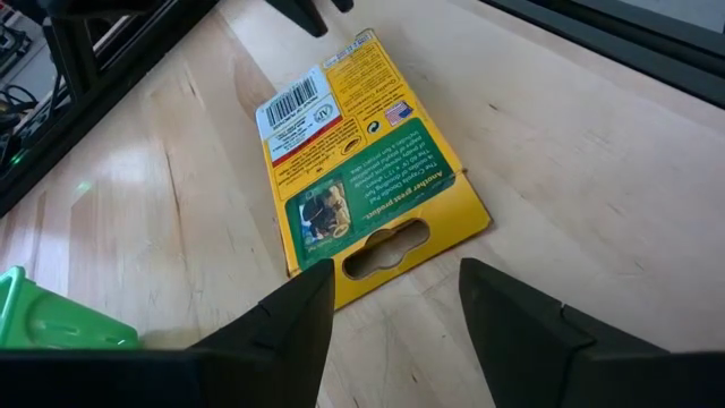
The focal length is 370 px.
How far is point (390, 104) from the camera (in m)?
0.147
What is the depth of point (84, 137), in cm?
31.1
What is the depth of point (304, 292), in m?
0.080
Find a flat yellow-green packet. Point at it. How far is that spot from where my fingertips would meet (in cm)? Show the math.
Where the fingertips would meet: pixel (399, 271), depth ≈ 11.0 cm
Flat yellow-green packet: pixel (368, 159), depth ≈ 14.1 cm
Ahead = object depth - fingertip depth = 14.1 - 11.0 = 3.1 cm
Right of the fingertips ≈ -0.9 cm
Down from the fingertips ≈ -3.7 cm
Straight-line distance = √(ahead² + right² + down²) = √(3.1² + (-0.9)² + (-3.7)²) = 4.9 cm
